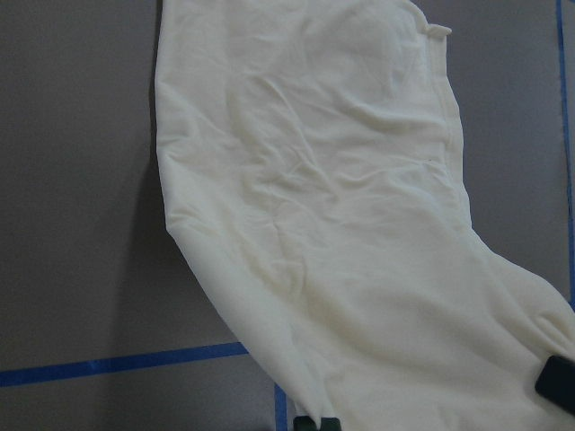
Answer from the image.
**Question:** Give me the range from the camera to point x=363, y=248.
A. 6.4 inches B. 12.5 inches C. 47.6 inches D. 24.4 inches
**Answer:** B

**Question:** At what distance from the camera does point x=137, y=53 appear?
A. 7.1 inches B. 12.3 inches C. 21.1 inches
**Answer:** B

**Question:** Can you estimate how far point x=104, y=397 is from point x=150, y=118?
A. 38.1 inches B. 83.6 inches C. 17.4 inches D. 7.9 inches
**Answer:** D

**Question:** From where this photo was taken, how far away is point x=214, y=386?
A. 7.2 inches B. 12.6 inches
**Answer:** B

**Question:** distance from camera to point x=357, y=219?
A. 13.1 inches B. 53.3 inches C. 107.5 inches D. 26.4 inches
**Answer:** A

**Question:** Depth estimate for point x=104, y=397, please.
A. 45.6 inches B. 11.3 inches C. 91.6 inches D. 22.7 inches
**Answer:** B

